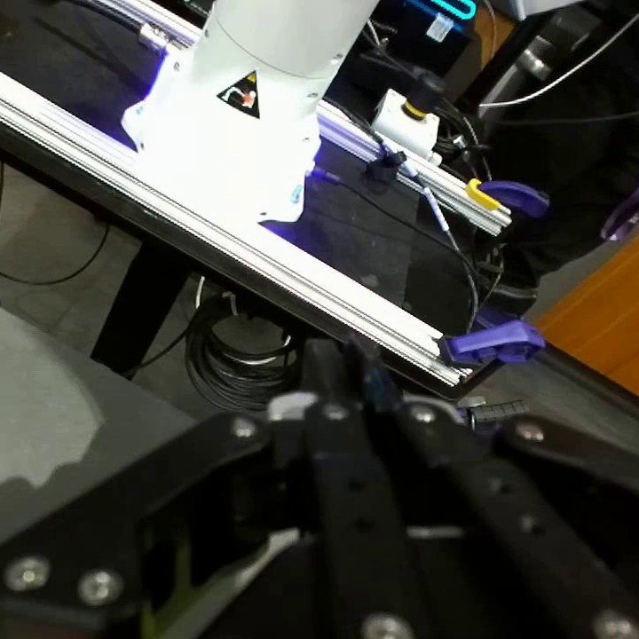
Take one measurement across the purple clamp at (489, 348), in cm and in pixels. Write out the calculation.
Actual size ≈ 8.0 cm
Endpoints: (444, 360), (541, 335)
Apparent size = √((541 − 444)² + (360 − 335)²) = 100 px
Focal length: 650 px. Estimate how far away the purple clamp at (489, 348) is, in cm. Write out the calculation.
Distance = focal length × actual size / apparent size = 650 × 8.0 / 100 = 52.0 cm
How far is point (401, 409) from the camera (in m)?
0.13
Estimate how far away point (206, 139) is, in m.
0.53
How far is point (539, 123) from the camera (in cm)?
140.2
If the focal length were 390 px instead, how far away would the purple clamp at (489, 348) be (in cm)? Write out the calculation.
Distance = focal length × actual size / apparent size = 390 × 8.0 / 100 = 31.2 cm
